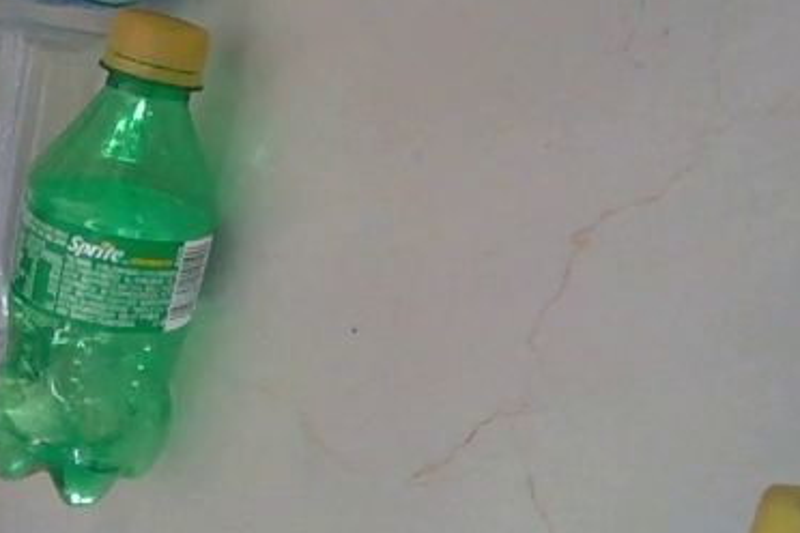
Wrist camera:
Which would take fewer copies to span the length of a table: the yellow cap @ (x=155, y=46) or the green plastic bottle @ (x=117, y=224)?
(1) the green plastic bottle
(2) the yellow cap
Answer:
(1) the green plastic bottle
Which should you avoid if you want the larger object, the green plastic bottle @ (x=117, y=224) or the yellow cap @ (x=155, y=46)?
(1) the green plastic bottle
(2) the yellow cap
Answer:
(2) the yellow cap
